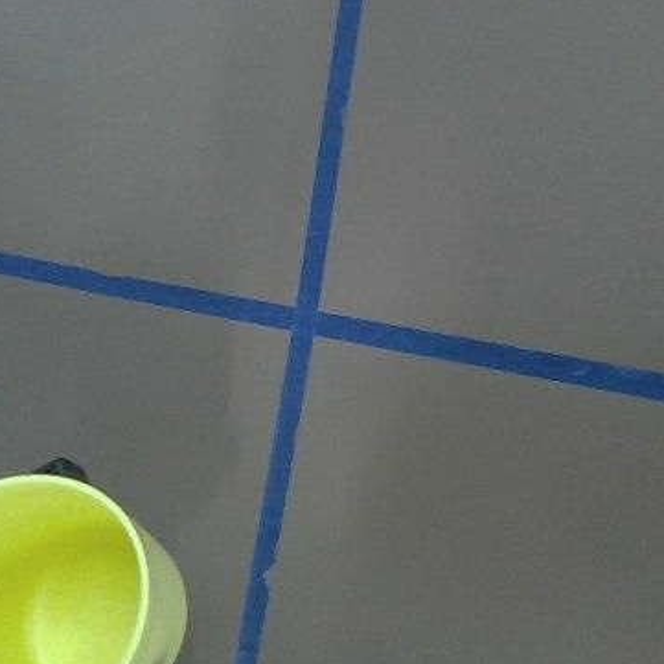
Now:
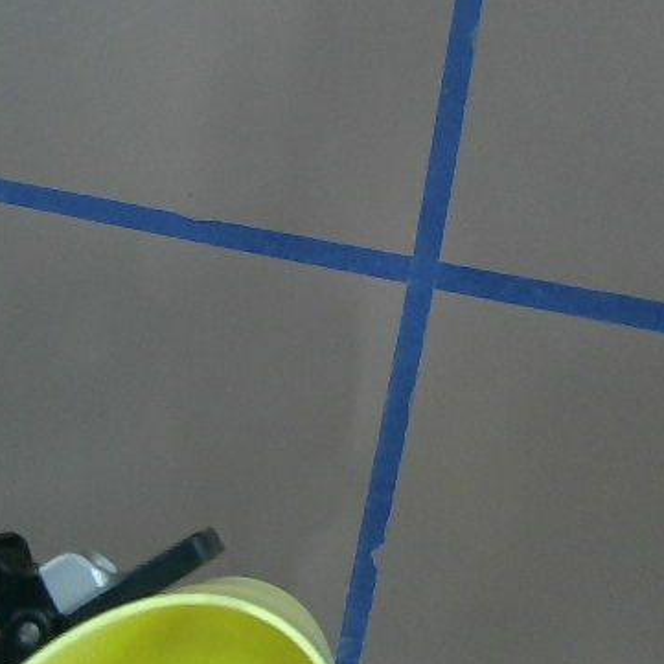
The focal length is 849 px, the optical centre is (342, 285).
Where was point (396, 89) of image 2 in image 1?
[281, 160]
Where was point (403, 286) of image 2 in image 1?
[288, 333]
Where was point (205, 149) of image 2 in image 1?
[118, 214]
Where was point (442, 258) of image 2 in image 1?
[321, 308]
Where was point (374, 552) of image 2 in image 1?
[266, 573]
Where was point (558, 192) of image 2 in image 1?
[417, 249]
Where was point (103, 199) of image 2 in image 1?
[30, 259]
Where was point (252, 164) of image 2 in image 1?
[159, 227]
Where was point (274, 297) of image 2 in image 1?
[178, 344]
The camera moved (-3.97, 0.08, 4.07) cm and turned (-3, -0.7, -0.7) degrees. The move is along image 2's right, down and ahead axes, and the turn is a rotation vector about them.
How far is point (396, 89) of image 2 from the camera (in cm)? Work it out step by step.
In image 1: (281, 160)
Lens distortion: small
With the camera's turn undone = (281, 160) rotated by (3, 0.7, 0.7) degrees = (293, 114)
Disparity in x = 293 - 396 = -103 px
Pixels from centre = 293 - 342 = -49 px
Depth = (focal length * move right - pixels from centre * move ahead) / disparity = (849 * (-3.97) - (-49) * 4.07) / (-103) = (-3370.53 - (-199.43)) / (-103) = -3171.1 / (-103) = 30.8 cm
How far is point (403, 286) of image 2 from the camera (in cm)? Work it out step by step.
In image 1: (288, 333)
Lens distortion: small
With the camera's turn undone = (288, 333) rotated by (3, 0.7, 0.7) degrees = (298, 288)
Disparity in x = 298 - 403 = -105 px
Pixels from centre = 298 - 342 = -44 px
Depth = (focal length * move right - pixels from centre * move ahead) / disparity = (849 * (-3.97) - (-44) * 4.07) / (-105) = (-3370.53 - (-179.08)) / (-105) = -3191.45 / (-105) = 30.4 cm
